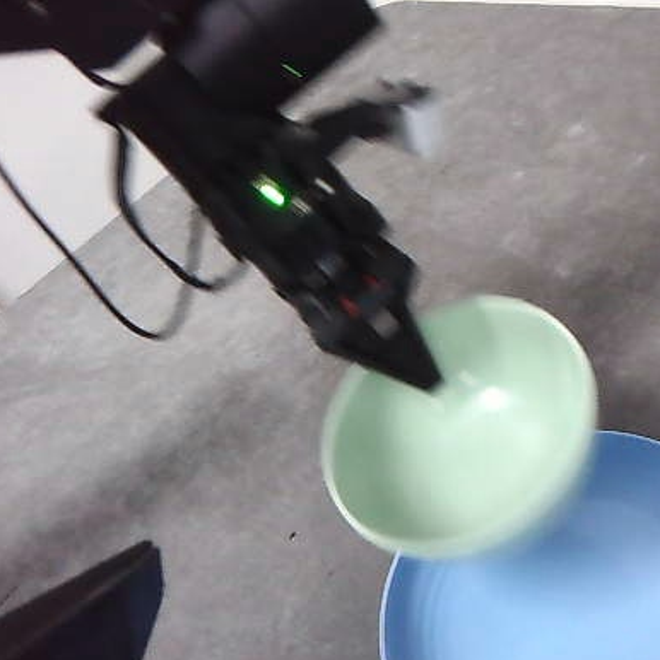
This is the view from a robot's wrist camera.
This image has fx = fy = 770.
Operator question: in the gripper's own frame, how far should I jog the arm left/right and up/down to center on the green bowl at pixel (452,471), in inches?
Right by 0.1 inches; down by 4.6 inches.
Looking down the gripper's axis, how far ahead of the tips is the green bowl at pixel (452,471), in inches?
9.9 inches.
